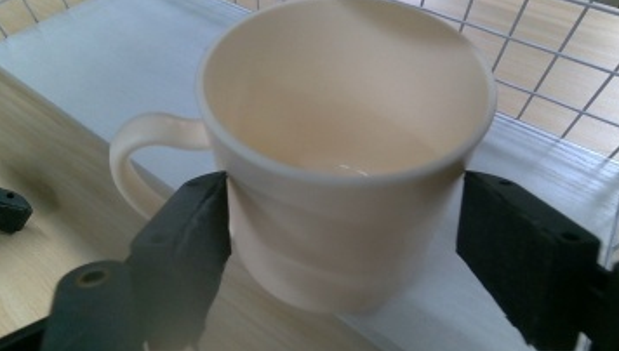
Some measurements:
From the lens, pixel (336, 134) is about 179 mm away.
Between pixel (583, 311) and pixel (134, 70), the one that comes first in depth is pixel (583, 311).
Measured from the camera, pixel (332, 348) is 161 mm away.
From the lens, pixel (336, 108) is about 170 mm away.
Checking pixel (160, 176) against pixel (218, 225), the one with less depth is pixel (218, 225).
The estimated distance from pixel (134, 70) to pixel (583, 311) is 271 mm.
